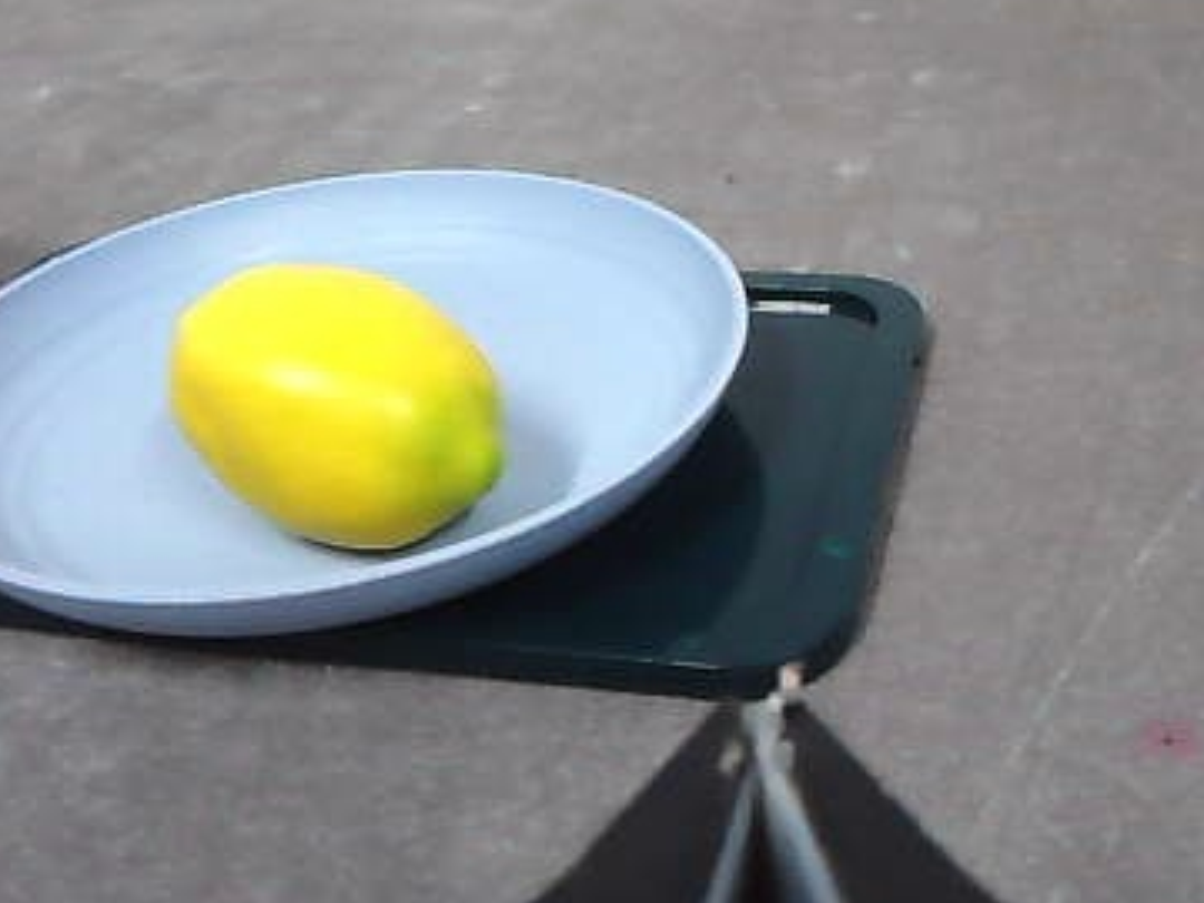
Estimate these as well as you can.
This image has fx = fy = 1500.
**Question:** Imagine someone sliding the black tray seen at (737, 576) over to the plate seen at (38, 466). Right or left, in the image?
a: left b: right
**Answer:** a

**Question:** Horizontally, relative to the lemon, is the plate seen at (38, 466) left or right in the picture?
a: right b: left
**Answer:** b

**Question:** Does the lemon span less than 0.2m in width?
a: No b: Yes
**Answer:** b

**Question:** is the black tray seen at (737, 576) down or up from the lemon in the photo? choose one
a: down b: up
**Answer:** a

